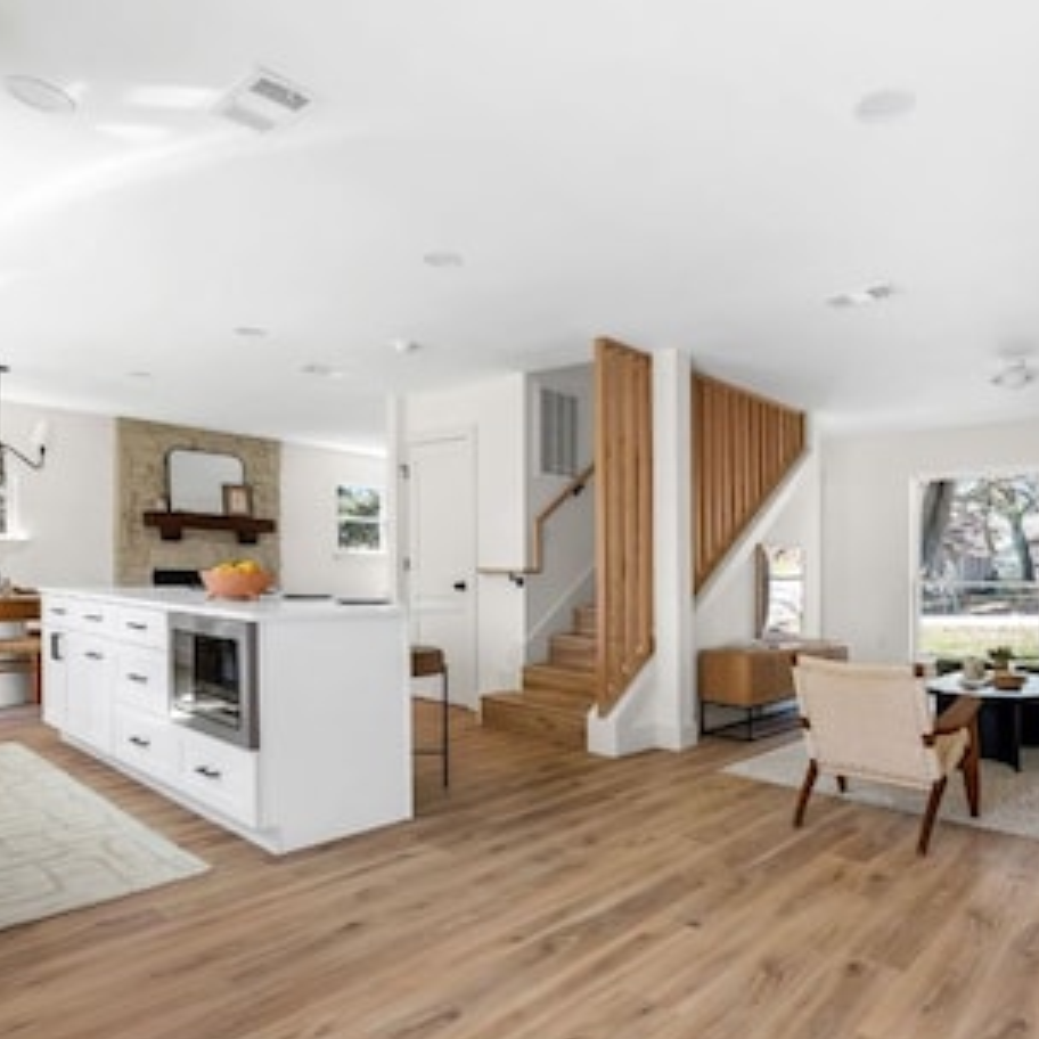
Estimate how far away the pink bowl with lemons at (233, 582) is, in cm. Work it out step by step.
Endpoints: (200, 579), (274, 579)
Actual span ~ 33.5 cm
Span in the image = 274 - 200 = 74 px
Focal length ~ 820 px
Depth = focal length * actual span / span in the image = 820 * 33.5 / 74 = 371.2 cm
